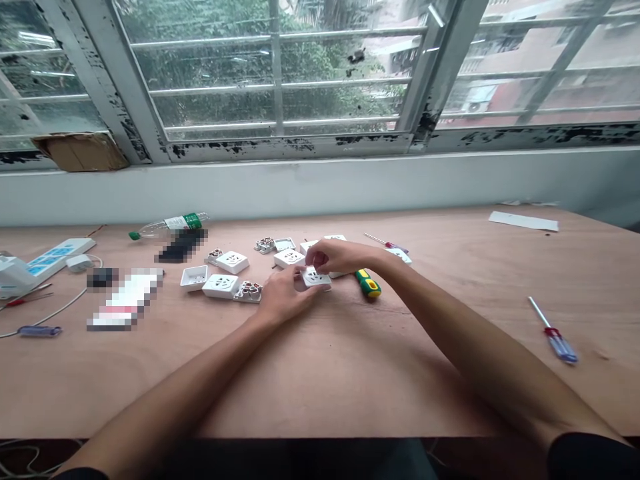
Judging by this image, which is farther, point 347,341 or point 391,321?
point 391,321

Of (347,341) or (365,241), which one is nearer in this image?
(347,341)

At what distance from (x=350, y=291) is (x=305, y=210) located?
0.412 metres

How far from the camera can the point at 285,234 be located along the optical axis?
23.40 inches

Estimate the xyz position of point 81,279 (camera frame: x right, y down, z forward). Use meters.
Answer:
(-0.531, 0.118, 0.371)

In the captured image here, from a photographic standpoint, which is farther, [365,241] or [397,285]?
[365,241]

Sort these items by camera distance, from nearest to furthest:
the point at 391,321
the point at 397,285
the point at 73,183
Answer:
the point at 397,285
the point at 391,321
the point at 73,183

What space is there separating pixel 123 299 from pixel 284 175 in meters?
0.561

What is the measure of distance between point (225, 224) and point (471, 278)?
0.648 metres

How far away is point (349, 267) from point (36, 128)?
0.980 metres

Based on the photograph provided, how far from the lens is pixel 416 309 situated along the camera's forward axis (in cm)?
28.3

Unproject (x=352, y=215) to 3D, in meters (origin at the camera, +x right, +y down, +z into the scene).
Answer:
(0.103, -0.112, 0.744)

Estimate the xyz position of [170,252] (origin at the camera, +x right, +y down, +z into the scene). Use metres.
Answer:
(-0.395, 0.045, 0.489)

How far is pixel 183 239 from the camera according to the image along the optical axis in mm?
538

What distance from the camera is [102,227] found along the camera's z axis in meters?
0.575

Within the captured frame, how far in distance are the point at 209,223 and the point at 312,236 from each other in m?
0.365

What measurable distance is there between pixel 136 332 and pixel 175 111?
702 mm

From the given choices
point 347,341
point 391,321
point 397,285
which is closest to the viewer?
point 397,285

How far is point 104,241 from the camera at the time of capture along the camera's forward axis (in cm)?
51.1

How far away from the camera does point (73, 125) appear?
17.77 inches

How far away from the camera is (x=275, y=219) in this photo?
69.9 cm

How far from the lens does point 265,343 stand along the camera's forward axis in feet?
0.977

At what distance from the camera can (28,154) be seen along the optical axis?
0.474m
